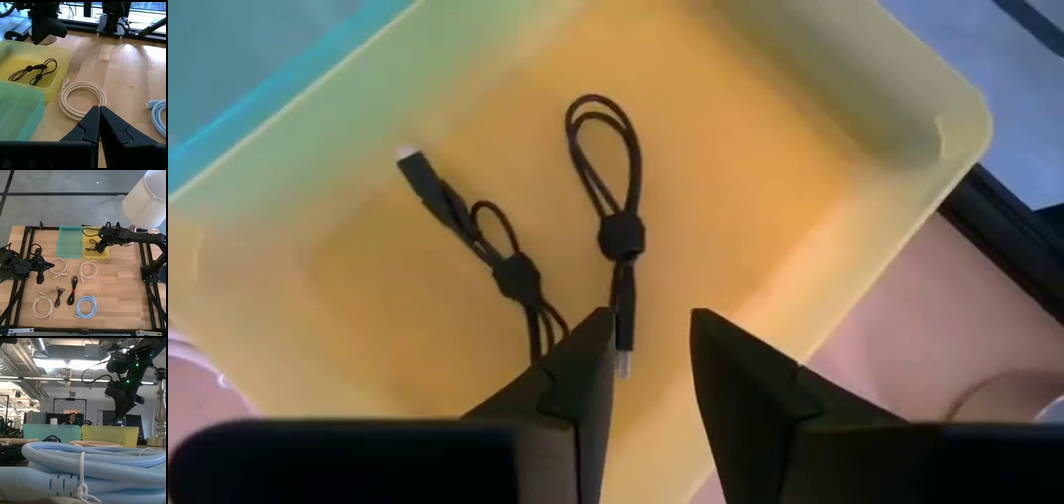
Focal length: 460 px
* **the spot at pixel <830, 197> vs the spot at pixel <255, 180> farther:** the spot at pixel <830, 197>
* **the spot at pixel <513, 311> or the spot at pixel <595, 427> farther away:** the spot at pixel <513, 311>
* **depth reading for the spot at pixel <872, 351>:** 22.0 cm
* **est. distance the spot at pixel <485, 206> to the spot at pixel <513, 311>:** 5.1 cm
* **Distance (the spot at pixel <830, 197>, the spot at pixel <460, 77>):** 18.8 cm
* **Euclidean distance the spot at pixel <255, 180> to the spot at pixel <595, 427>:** 16.0 cm
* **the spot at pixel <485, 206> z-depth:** 21.4 cm
